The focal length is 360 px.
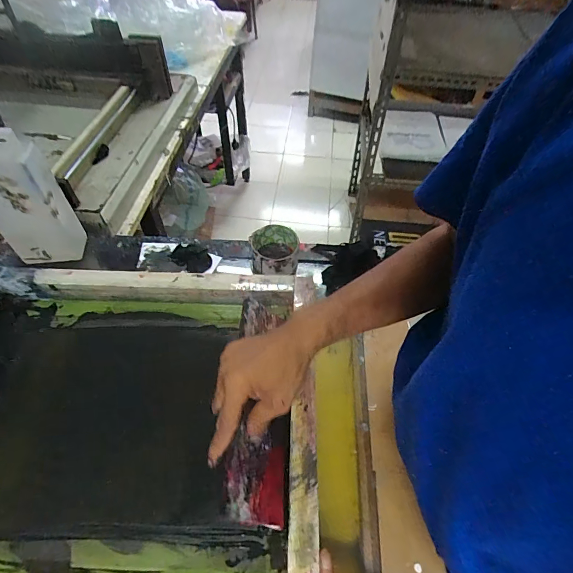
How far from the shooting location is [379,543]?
404 millimetres

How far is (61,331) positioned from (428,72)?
1.10 metres

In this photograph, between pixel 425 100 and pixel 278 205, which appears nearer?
pixel 425 100

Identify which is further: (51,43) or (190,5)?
(190,5)

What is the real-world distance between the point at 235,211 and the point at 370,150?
824mm

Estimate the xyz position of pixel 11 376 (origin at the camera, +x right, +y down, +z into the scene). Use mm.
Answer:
(-379, 124, 499)

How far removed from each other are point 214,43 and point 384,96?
601 millimetres

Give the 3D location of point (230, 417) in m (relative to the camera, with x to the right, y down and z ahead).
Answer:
(-0.054, 0.127, 0.350)

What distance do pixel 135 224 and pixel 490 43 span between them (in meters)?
1.40

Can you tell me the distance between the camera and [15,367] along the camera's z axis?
19.78 inches

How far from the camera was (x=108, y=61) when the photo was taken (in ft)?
2.89

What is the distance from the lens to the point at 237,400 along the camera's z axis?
0.35 meters

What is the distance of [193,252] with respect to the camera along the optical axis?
0.64 metres

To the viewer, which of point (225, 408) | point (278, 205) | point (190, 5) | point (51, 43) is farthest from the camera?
point (278, 205)

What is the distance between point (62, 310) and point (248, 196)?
1.45 m

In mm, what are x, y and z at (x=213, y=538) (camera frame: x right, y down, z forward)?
(-76, 263, 378)

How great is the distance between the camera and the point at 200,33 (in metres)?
1.13

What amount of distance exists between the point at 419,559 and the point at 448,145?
1.47 metres

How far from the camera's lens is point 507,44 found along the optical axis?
133.6 centimetres

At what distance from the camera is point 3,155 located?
1.539ft

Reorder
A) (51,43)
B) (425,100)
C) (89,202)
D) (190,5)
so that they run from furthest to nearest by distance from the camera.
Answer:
1. (425,100)
2. (190,5)
3. (51,43)
4. (89,202)

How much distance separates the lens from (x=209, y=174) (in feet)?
5.25

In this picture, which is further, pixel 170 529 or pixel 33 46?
pixel 33 46
